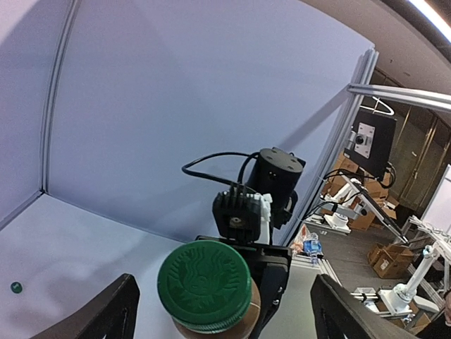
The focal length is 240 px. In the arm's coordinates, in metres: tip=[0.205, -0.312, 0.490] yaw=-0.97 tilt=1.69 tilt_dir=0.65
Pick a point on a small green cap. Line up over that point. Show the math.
Small green cap: at (204, 282)
Going straight down, the gripper lands at: (224, 290)
Error right in the picture ~ -0.010 m
Error up in the picture ~ -0.002 m
Picture right, in the arm's axes = (cos(yaw), sin(yaw)) = (cos(-0.97), sin(-0.97)) = (0.565, -0.825)
Picture up, in the arm's axes = (-sin(yaw), cos(yaw)) = (0.825, 0.565)
Move = error right * picture right + error up * picture up = -0.010 * (0.565, -0.825) + (-0.002) * (0.825, 0.565) = (-0.007, 0.007) m
New position = tip + move = (0.205, -0.312) + (-0.007, 0.007) = (0.198, -0.305) m
Distance to move = sqrt((-0.007)**2 + 0.007**2) = 0.010 m
Lined up before moving (within 0.02 m)? 0.010 < 0.02, so yes
